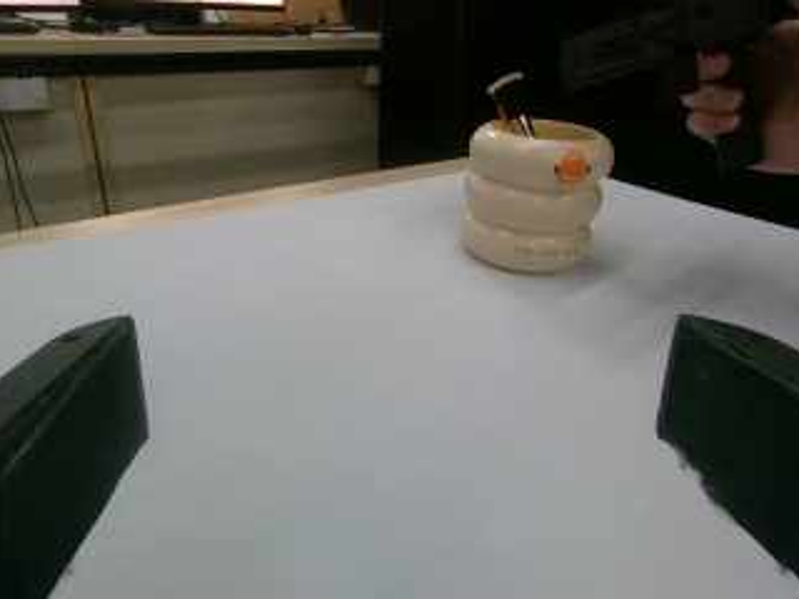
**Question:** How wide should I open the fingers to get around the cup?
**Answer:** ~98 mm

**Question:** How far into the scene is the cup, counting from the camera?
**Answer:** ~379 mm

